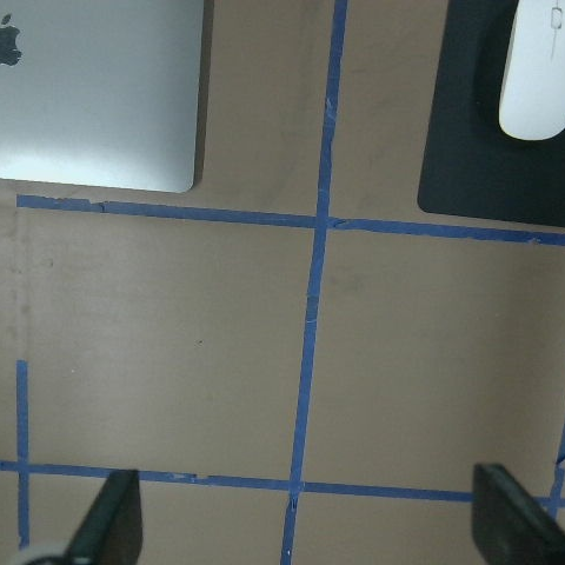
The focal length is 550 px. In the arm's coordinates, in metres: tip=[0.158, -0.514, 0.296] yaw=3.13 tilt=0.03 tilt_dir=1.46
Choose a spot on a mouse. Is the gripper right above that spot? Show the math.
Mouse: at (549, 44)
Spot straight below the gripper: (278, 301)
Gap right in the picture ~ 0.203 m
Gap up in the picture ~ 0.192 m
Picture right, in the arm's axes = (cos(yaw), sin(yaw)) = (cos(3.13), sin(3.13)) = (-1.000, 0.012)
Picture up, in the arm's axes = (-sin(yaw), cos(yaw)) = (-0.012, -1.000)
Move = gap right * picture right + gap up * picture up = 0.203 * (-1.000, 0.012) + 0.192 * (-0.012, -1.000) = (-0.205, -0.190) m
New position = tip + move = (0.158, -0.514) + (-0.205, -0.190) = (-0.047, -0.704) m
Length of the move = sqrt((-0.205)**2 + (-0.190)**2) = 0.280 m
Lined up (within 0.02 m)? 0.280 >= 0.02, so no
